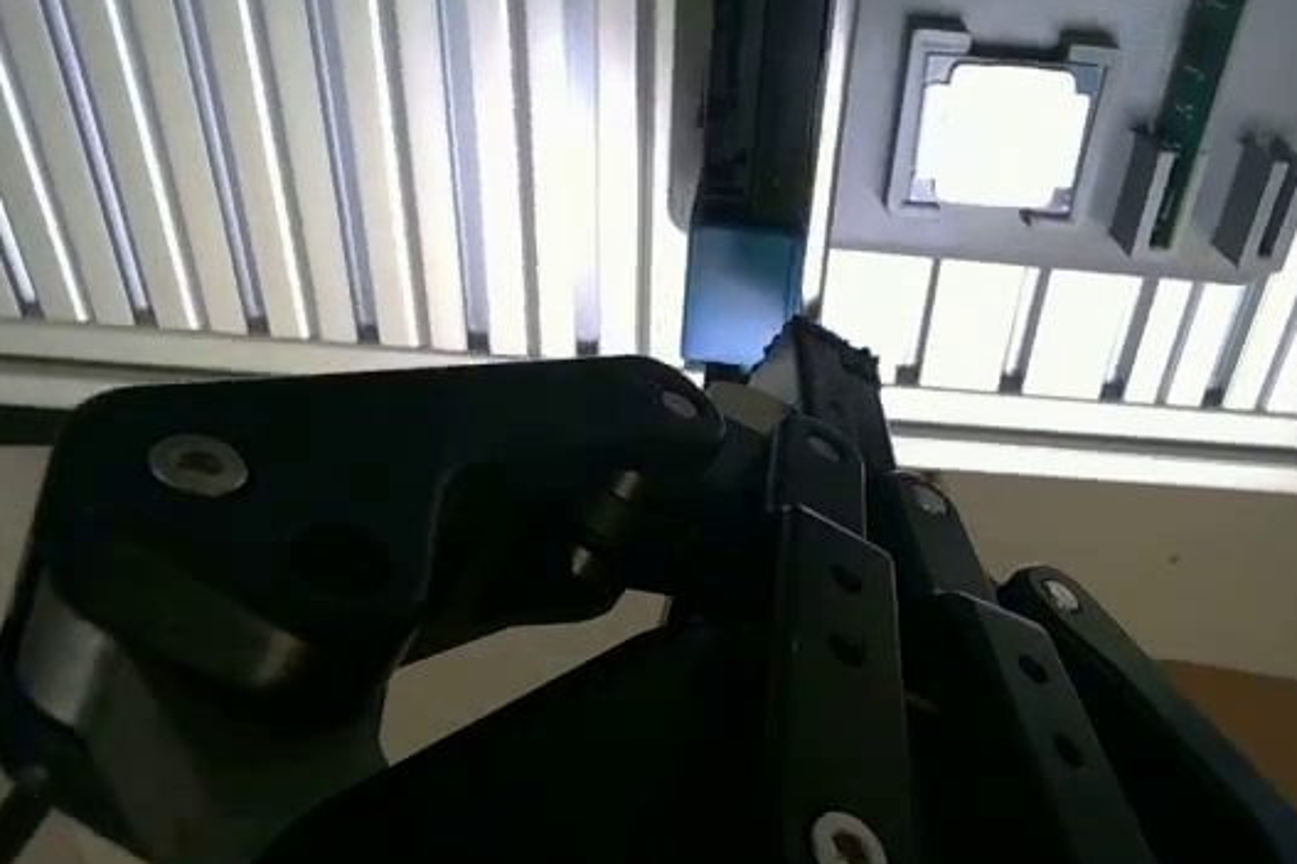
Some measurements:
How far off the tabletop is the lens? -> 319 millimetres
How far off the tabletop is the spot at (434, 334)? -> 0 millimetres
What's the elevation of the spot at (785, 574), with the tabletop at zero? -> 253 millimetres
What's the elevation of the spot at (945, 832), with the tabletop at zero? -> 270 millimetres
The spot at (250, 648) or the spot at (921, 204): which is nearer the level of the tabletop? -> the spot at (921, 204)
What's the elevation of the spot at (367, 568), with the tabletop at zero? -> 264 millimetres
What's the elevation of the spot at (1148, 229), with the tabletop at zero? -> 31 millimetres
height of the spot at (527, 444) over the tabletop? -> 244 millimetres
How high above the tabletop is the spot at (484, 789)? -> 278 millimetres
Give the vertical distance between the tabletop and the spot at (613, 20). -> 0 millimetres
